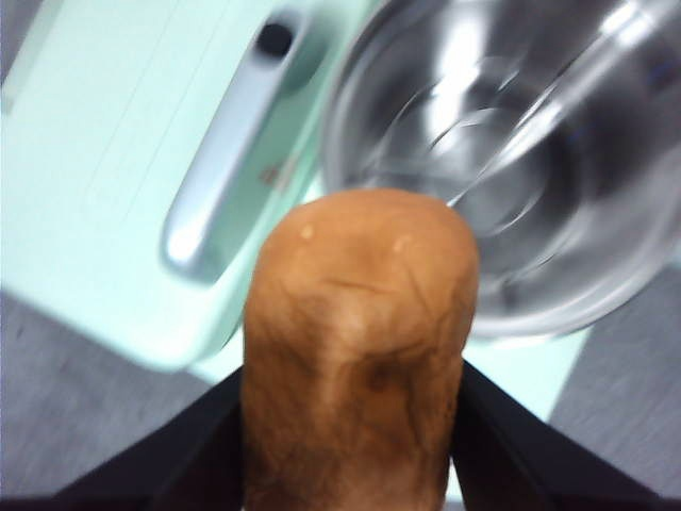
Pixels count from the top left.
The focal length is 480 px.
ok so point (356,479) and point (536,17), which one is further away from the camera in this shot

Point (536,17).

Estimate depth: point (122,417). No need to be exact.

About 0.34 metres.

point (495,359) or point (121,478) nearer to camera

Point (121,478).

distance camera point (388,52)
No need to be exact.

About 0.19 metres.

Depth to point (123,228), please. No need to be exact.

About 0.26 metres.

